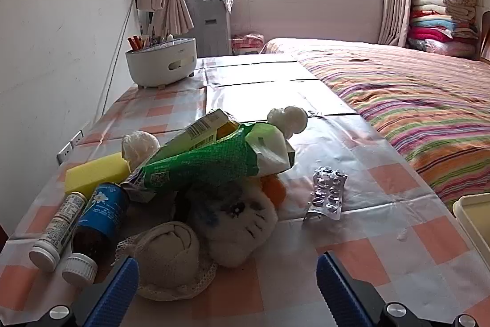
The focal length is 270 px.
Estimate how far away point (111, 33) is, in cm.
106.8
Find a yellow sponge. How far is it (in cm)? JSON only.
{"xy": [83, 179], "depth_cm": 31.6}
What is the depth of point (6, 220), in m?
0.471
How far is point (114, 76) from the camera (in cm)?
112.7
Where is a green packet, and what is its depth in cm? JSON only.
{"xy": [255, 151], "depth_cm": 22.8}
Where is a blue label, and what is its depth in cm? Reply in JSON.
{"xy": [102, 215], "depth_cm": 24.1}
